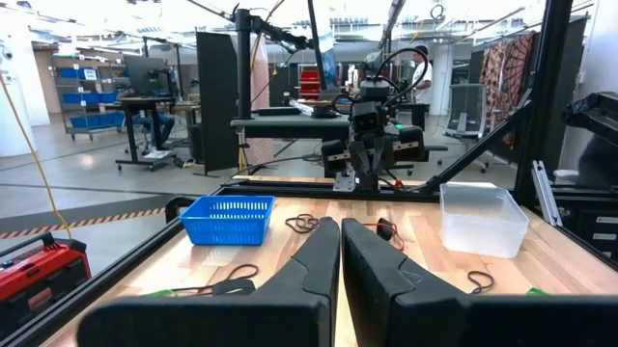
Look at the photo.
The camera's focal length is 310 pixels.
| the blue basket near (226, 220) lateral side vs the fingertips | left |
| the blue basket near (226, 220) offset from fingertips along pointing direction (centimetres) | 37 |
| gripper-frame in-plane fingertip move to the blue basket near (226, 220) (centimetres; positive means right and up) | [-15, -19] |
